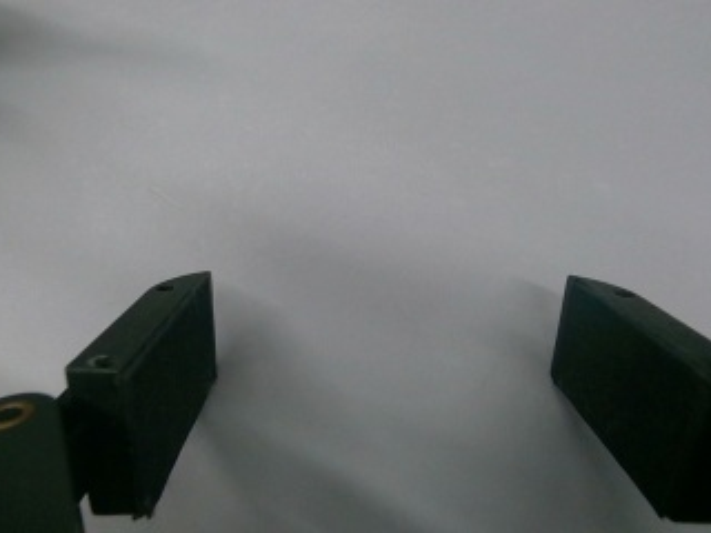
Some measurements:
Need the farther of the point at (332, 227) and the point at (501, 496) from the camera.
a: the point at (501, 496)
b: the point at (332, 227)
b
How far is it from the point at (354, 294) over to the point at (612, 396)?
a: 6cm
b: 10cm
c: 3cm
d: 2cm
a
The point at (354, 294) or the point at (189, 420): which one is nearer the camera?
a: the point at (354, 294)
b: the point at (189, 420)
b
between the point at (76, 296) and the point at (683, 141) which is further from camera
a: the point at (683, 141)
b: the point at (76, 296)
a
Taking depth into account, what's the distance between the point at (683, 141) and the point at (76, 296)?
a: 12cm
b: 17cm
b
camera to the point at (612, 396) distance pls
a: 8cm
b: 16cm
a
